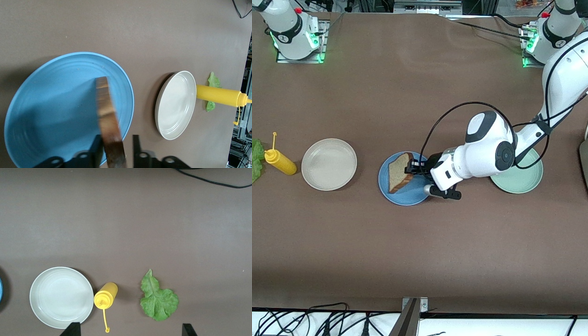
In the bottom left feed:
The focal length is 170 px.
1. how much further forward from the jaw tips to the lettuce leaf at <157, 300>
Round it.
About 15 inches.
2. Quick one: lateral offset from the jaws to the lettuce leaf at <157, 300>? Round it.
That's 2 inches to the right.
